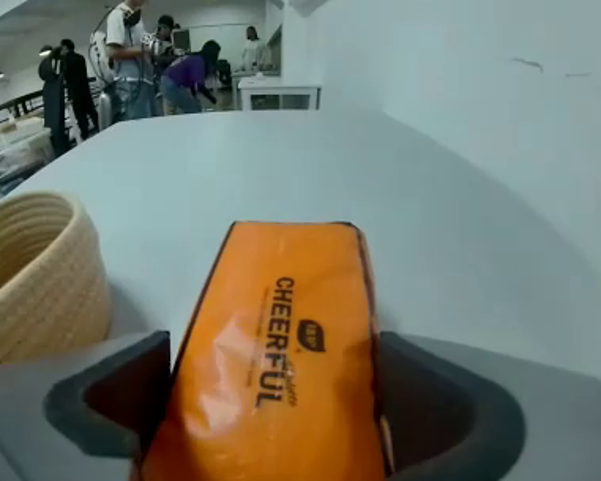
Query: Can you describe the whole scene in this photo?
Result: A gripper's dark jaws are on either side of an orange packet with black print, above a pale tabletop. A woven basket sits to the left, and a white wall rises on the right. Several people are standing or bending in the room in the background.
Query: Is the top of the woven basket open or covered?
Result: Open
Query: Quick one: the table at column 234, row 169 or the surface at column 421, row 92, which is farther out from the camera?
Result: The surface at column 421, row 92.
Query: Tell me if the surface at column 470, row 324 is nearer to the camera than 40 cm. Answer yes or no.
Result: Yes.
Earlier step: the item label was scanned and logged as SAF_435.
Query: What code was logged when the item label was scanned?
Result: SAF_435
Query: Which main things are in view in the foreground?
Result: Orange packet, woven basket, gripper jaws, pale tabletop
